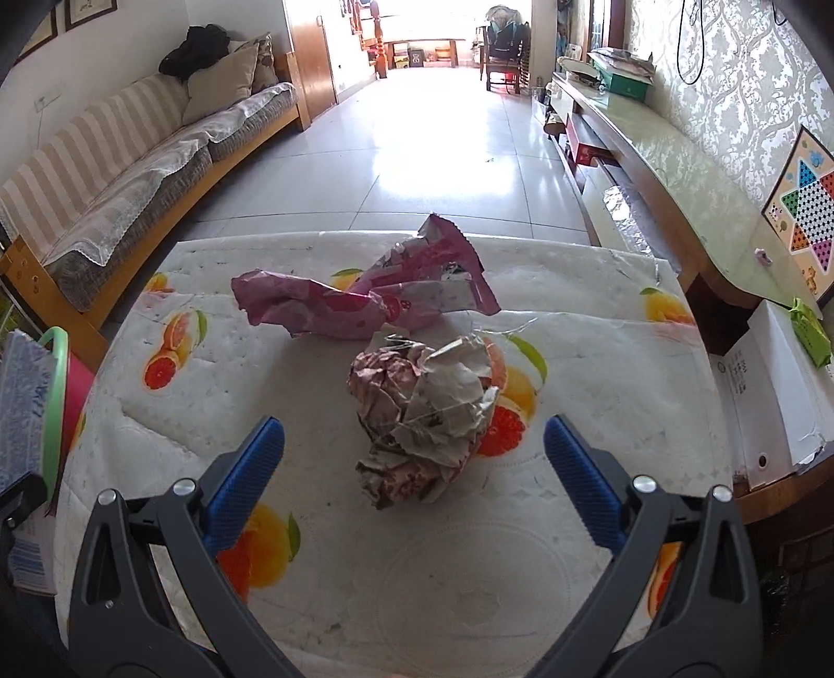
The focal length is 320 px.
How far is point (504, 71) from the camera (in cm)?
205.1
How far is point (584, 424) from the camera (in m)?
0.15
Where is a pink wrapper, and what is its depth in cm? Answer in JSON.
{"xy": [432, 274], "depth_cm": 19.0}
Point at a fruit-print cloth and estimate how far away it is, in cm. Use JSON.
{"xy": [464, 584], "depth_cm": 11.3}
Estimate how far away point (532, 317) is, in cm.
20.1
